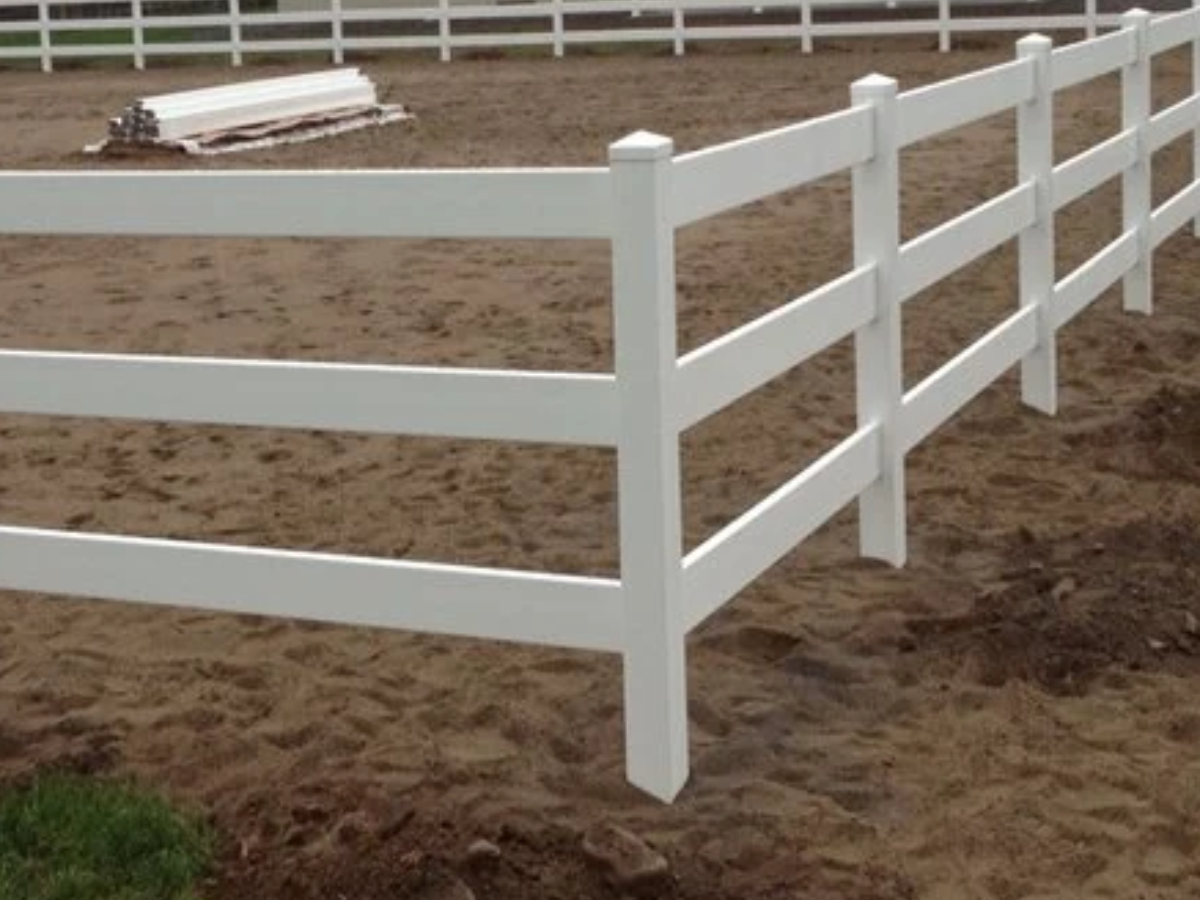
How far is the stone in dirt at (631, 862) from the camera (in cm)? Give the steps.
Edges: (583, 836), (668, 884)
Real size ≈ 17.0 cm
Size in the image = √((668 - 583)² + (884 - 836)²) = 98 px
Focal length ≈ 2080 px
Depth = focal length · real size / size in the image = 2080 · 17.0 / 98 = 360.8 cm
